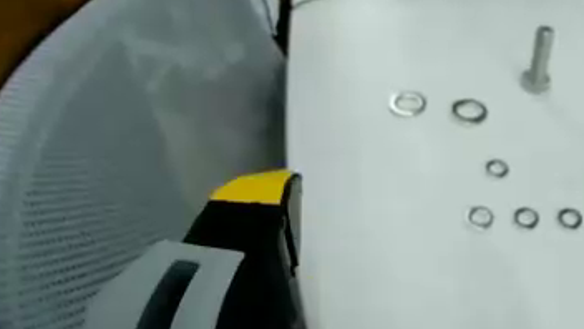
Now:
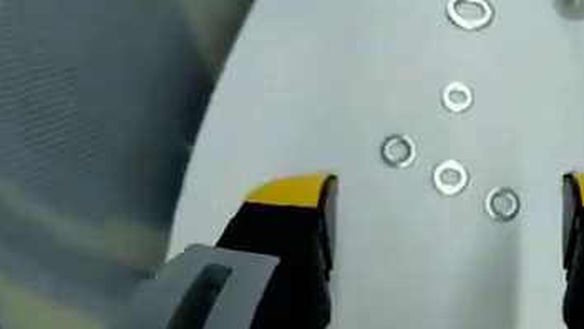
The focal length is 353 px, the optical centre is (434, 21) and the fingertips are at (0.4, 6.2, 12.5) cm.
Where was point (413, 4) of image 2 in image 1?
[422, 119]
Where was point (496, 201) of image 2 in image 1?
[564, 217]
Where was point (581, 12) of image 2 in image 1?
[544, 85]
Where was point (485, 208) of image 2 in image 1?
[557, 226]
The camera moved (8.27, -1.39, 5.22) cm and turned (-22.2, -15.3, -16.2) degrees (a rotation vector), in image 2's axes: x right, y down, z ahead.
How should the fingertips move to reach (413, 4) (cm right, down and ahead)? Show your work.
Same point in image 1: (422, 119)
Lens distortion: small
With the camera's turn undone = (422, 119) rotated by (22.2, 15.3, 16.2) degrees = (509, -12)
Shift in x = 509 − 413 = 96 px
Pixels from centre = 509 − 434 = 75 px
Depth = (focal length × move right − pixels from centre × move ahead) ÷ shift = (353 × 8.27 − 75 × 5.22) ÷ 96 = (2919.31 − 391.5) ÷ 96 = 2527.81 ÷ 96 = 26.3 cm
Right of the camera = (x − centre x) × depth ÷ focal length = (413 − 434) × 26.3 ÷ 353 = -1.6 cm
Down from the camera = (y − centre y) × depth ÷ focal length = (4 − 21) × 26.3 ÷ 353 = -1.3 cm
From the fingertips = (right, down, depth) − fingertips = (-1.6, -1.3, 26.3) − (0.4, 6.2, 12.5) = (-2.0, -7.5, 13.8) cm
Between the fingers? no
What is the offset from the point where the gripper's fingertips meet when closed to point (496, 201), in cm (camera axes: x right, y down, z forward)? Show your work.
Same point in image 1: (564, 217)
Lens distortion: large, but it has little effect on this depth
With the camera's turn undone = (564, 217) rotated by (22.2, 15.3, 16.2) degrees = (612, 115)
Shift in x = 612 − 496 = 116 px
Pixels from centre = 612 − 434 = 178 px
Depth = (focal length × move right − pixels from centre × move ahead) ÷ shift = (353 × 8.27 − 178 × 5.22) ÷ 116 = (2919.31 − 929.16) ÷ 116 = 1990.15 ÷ 116 = 17.2 cm
Right of the camera ≈ 3.4 cm
Down from the camera ≈ 9.8 cm
From the fingertips = (right, down, depth) − fingertips = (3.4, 9.8, 17.2) − (0.4, 6.2, 12.5) = (3.0, 3.6, 4.7) cm
Between the fingers? no
